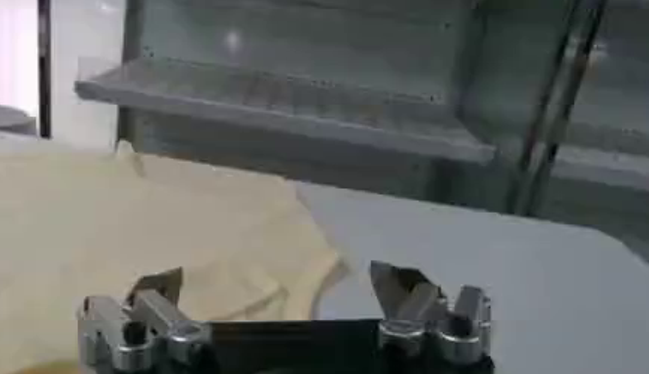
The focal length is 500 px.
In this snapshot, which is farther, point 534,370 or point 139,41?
point 139,41

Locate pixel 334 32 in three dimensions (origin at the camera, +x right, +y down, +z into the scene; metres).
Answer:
(0.022, -0.409, 1.311)

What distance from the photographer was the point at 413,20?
130.3cm

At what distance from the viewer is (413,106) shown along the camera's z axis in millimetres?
1285

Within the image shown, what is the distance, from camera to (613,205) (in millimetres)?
1437

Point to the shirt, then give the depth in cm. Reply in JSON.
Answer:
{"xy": [8, 249], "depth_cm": 30.4}

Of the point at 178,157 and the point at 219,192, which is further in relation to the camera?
the point at 178,157

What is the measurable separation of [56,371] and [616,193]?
1.508 meters

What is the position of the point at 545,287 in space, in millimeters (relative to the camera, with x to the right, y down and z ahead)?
(167, 77, 401)

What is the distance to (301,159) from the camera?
1.407 metres

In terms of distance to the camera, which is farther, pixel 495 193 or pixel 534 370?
pixel 495 193

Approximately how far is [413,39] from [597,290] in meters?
1.021

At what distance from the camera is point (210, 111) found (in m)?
1.017

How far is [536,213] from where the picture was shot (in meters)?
1.008

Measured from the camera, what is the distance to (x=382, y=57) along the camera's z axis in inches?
52.60

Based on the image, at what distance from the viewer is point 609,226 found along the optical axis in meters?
1.462

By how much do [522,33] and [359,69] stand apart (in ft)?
1.343

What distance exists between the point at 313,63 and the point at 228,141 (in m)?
0.322
